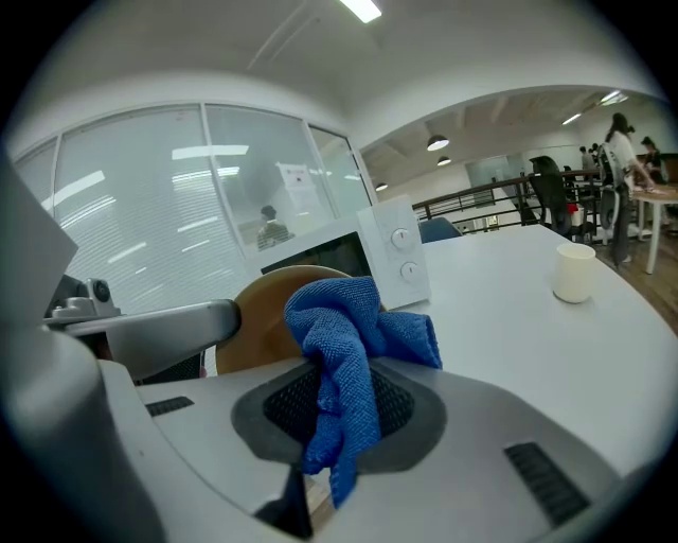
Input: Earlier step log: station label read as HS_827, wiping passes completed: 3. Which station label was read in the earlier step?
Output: The station label was HS_827.
Input: Estimate the real-world distance between point 364,147 and the cloth @ 355,340. Roughly is fine.
Output: Close to 2819 mm.
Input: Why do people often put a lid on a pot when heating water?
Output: To make it boil faster
Input: Tell me: point 444,176 or the cloth @ 355,340, which is nearer the camera?
Output: The cloth @ 355,340 is the nearer one.
Input: Along the viewing direction, how far away is point 334,353? Roughly is fine.
Output: Estimated at 77 mm.
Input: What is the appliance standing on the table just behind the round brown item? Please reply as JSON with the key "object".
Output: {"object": "microwave"}
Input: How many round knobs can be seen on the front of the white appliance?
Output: There are two round knobs on it.
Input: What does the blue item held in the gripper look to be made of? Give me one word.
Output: Fabric
